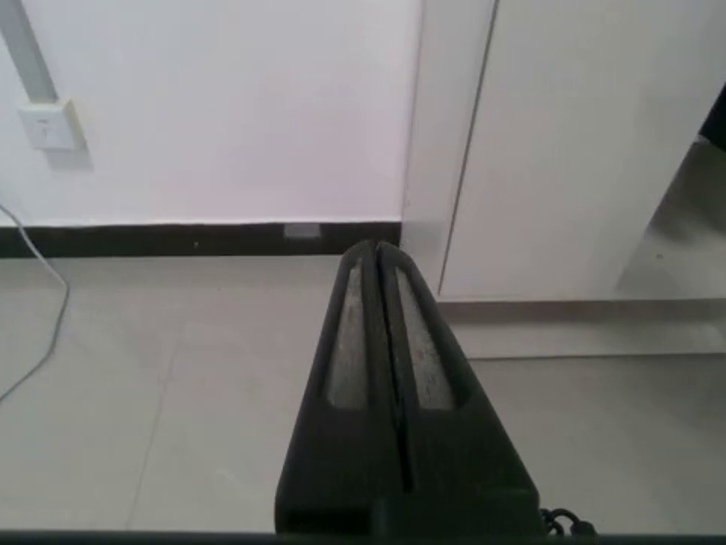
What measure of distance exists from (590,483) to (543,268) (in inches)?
9.72

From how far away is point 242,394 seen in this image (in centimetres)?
61.4

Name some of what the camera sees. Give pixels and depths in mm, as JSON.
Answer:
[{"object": "floor", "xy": [156, 395], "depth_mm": 605}]

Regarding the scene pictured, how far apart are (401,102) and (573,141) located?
0.264 meters

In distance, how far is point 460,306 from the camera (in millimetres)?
685

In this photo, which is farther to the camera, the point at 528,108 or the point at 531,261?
the point at 531,261

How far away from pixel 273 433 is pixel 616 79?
498mm

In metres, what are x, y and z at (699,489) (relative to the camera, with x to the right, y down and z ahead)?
(0.373, 0.242, 0.570)

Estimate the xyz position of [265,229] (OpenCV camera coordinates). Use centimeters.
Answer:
(-15.3, -6.7, 76.2)

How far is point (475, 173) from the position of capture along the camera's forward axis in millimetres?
477

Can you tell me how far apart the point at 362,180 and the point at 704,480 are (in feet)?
1.826

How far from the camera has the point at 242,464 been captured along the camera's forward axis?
55.1cm

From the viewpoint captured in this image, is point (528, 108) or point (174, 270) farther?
point (174, 270)

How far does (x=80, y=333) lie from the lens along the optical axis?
2.171ft

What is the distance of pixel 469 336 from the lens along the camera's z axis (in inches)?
26.76

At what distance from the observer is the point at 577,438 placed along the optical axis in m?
0.606

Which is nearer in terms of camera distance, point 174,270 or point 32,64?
point 32,64

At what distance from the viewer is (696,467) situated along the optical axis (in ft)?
1.934
